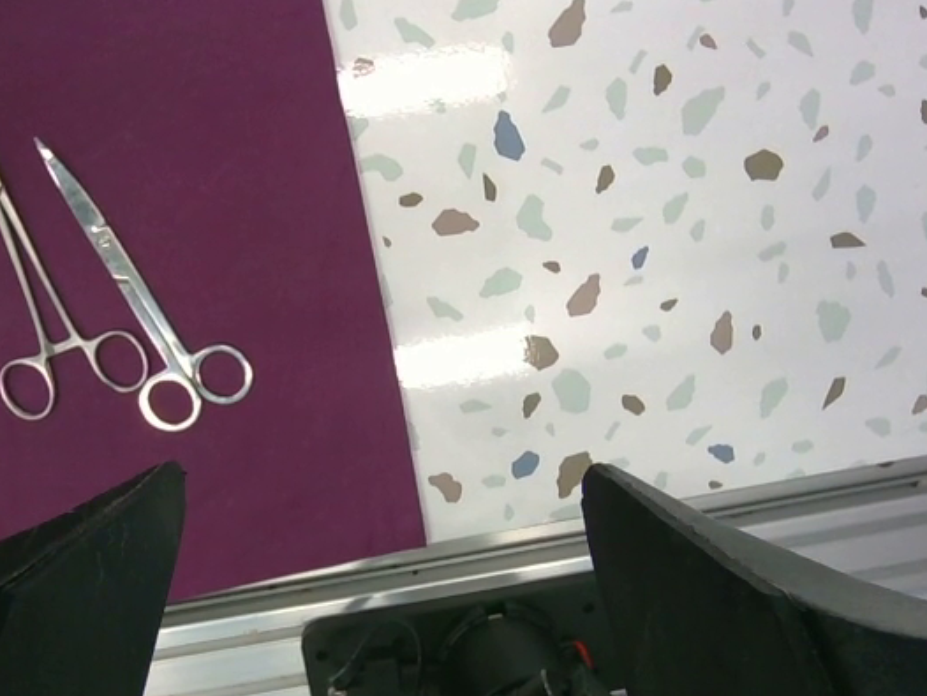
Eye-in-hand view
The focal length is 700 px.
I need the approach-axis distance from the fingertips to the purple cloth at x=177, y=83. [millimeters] That'd be 204 millimeters.
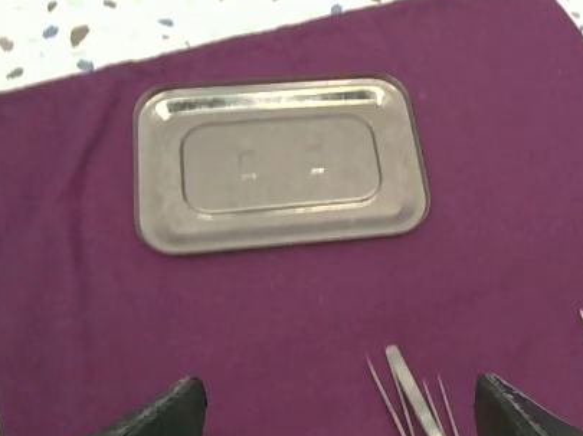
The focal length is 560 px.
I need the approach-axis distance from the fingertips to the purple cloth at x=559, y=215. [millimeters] That'd be 308 millimeters.
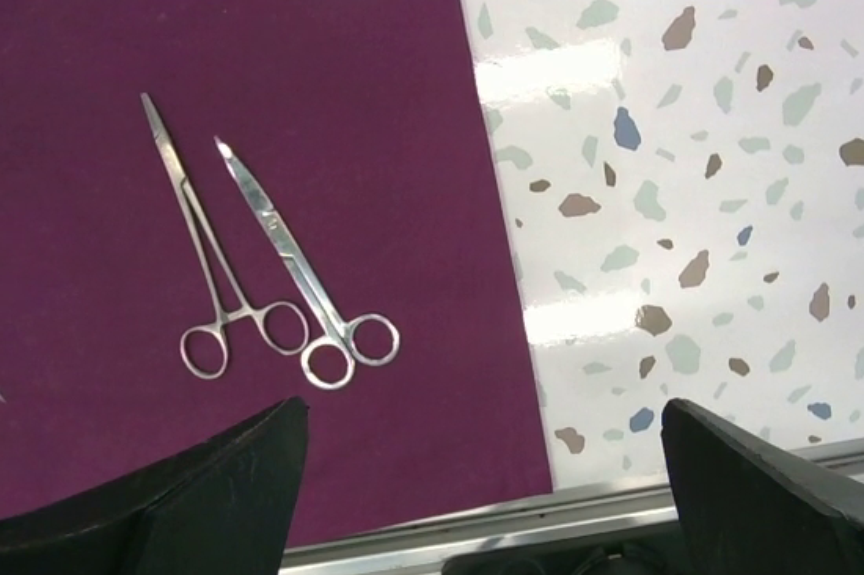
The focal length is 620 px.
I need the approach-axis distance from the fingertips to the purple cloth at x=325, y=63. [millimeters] That'd be 207 millimeters.
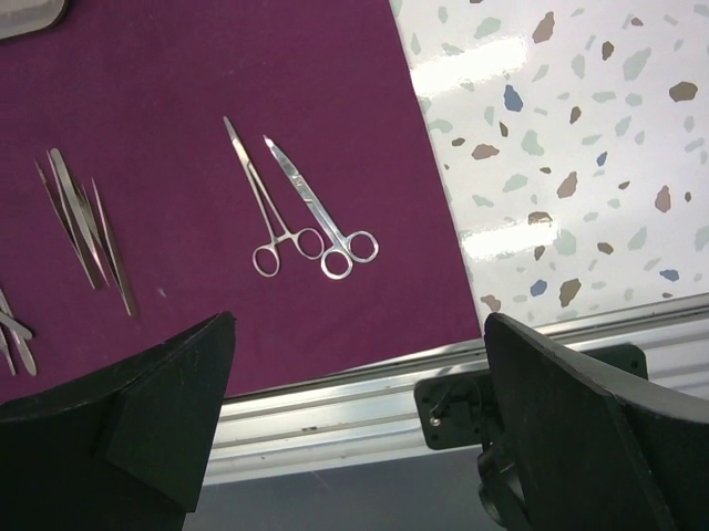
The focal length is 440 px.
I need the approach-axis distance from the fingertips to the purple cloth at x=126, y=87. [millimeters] That'd be 275 millimeters.
